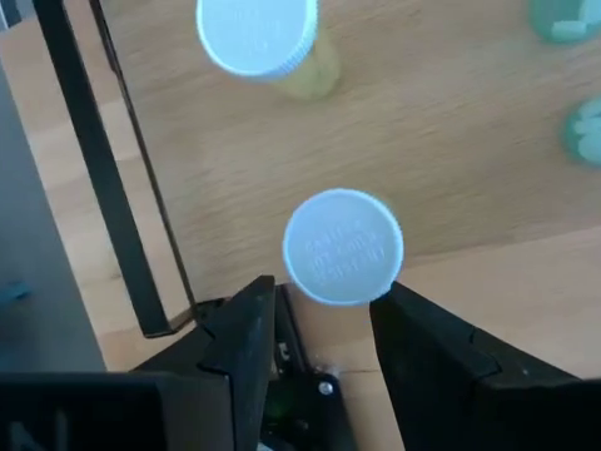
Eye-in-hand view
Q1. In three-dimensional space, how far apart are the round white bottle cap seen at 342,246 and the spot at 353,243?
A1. Estimated: 0.2 cm.

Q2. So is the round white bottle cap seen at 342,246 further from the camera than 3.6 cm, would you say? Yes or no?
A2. Yes.

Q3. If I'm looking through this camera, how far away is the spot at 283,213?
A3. Around 13.8 cm.

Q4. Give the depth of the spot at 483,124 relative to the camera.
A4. Roughly 12.3 cm from the viewpoint.

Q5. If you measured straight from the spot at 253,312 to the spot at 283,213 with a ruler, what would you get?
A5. It's about 5.9 cm.

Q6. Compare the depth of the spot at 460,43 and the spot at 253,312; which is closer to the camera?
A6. The spot at 253,312 is closer to the camera.

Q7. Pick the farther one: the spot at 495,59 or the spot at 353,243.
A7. That's the spot at 495,59.

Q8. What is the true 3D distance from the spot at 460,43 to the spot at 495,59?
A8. I get 1.1 cm.

